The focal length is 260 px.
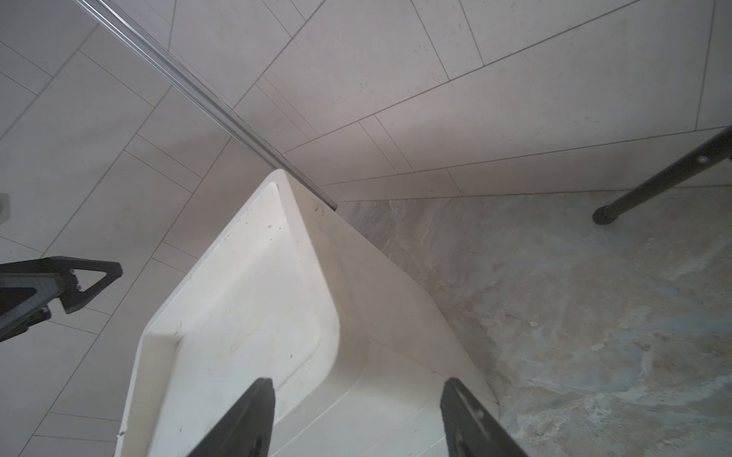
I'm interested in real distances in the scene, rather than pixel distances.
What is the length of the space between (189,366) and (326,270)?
220mm

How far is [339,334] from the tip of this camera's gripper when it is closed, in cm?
3.7

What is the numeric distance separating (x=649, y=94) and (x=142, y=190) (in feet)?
2.40

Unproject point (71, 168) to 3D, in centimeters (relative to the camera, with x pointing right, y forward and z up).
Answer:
(-49.9, 44.9, 12.1)

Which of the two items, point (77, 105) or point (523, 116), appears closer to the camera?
point (523, 116)

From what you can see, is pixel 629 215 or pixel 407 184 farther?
pixel 407 184

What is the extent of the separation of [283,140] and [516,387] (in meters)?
0.56

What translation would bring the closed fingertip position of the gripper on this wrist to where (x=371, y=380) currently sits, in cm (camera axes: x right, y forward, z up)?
(0.8, 4.7, -2.2)

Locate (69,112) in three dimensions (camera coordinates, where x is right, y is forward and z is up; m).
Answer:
(-0.494, 0.442, 0.208)

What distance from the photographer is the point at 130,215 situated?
502 millimetres

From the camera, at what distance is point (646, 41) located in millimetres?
190

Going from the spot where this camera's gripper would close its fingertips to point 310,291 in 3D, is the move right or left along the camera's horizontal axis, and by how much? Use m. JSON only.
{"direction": "left", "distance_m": 0.028}

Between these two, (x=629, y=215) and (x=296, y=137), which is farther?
(x=296, y=137)

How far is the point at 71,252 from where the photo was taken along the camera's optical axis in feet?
1.51

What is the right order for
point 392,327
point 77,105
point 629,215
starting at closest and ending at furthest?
point 392,327
point 629,215
point 77,105

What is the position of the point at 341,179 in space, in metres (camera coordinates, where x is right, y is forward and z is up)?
(-0.031, 0.582, 0.130)

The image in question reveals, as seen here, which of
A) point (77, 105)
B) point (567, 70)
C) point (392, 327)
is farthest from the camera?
point (77, 105)

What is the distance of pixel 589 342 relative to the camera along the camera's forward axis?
25.2 cm

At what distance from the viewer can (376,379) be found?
0.14 meters

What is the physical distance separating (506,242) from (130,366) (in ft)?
2.42

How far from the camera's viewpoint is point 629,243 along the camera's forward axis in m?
0.27

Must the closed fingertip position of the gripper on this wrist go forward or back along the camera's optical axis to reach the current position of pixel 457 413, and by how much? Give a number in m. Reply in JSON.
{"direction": "back", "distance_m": 0.018}

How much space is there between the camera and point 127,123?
486 mm

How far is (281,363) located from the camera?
17.1cm

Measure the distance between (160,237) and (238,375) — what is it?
47.0 centimetres

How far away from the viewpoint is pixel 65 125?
0.44 metres

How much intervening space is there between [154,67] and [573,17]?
648mm
